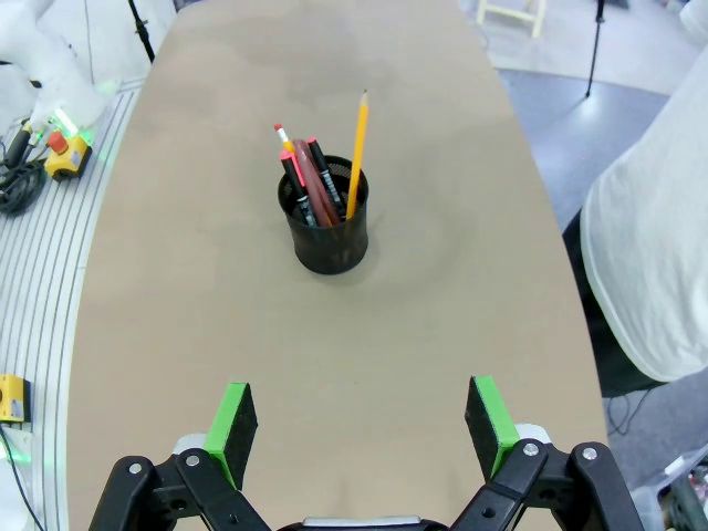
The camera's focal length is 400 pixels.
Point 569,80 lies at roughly 201.5 centimeters from the camera.
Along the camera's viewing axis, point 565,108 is 190.4 centimeters out.
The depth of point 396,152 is 50.2 centimeters.
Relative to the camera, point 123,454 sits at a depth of 34.9 centimeters.
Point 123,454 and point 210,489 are 36.8 centimeters apart.
